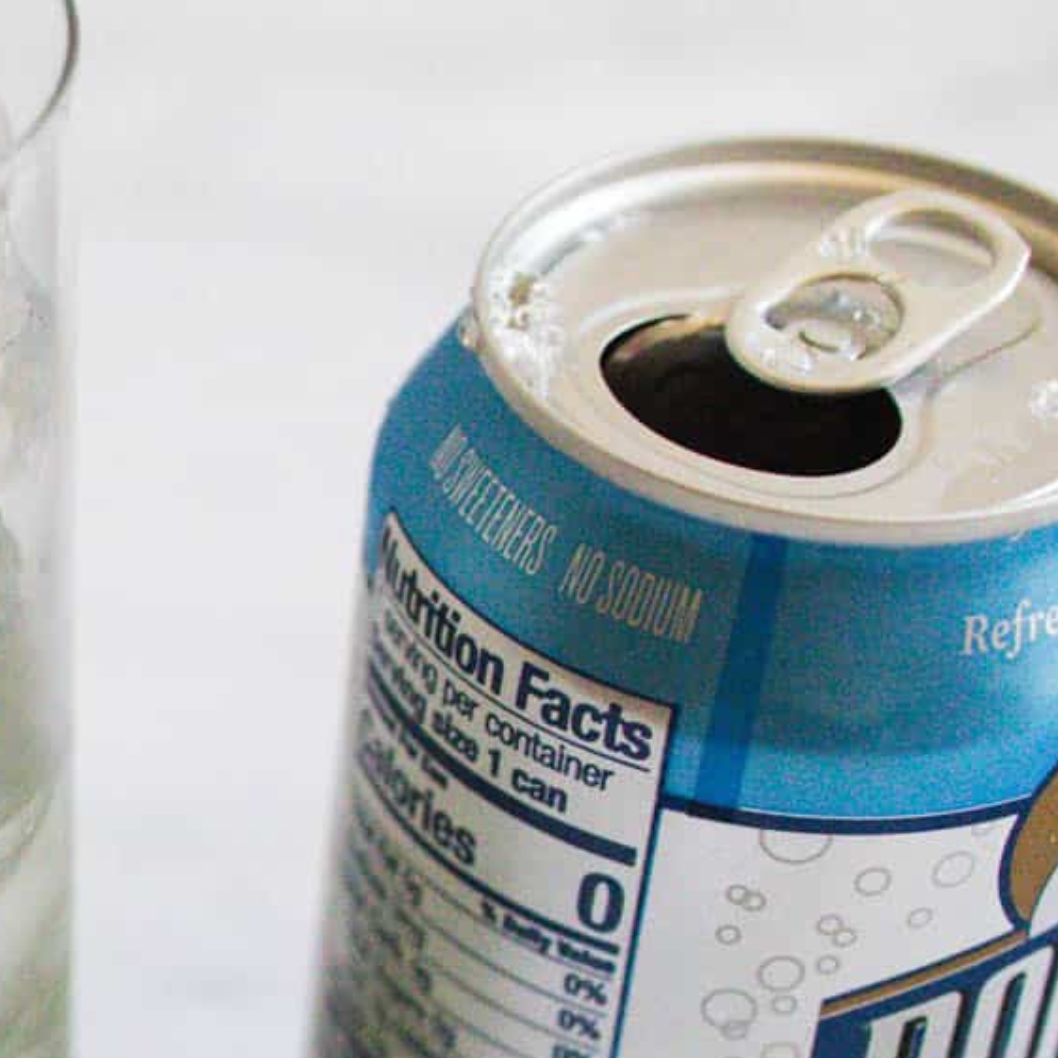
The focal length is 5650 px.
Q1. How far off is the can pull tab from whoever took this picture? Round it.
A1. The depth is 43cm.

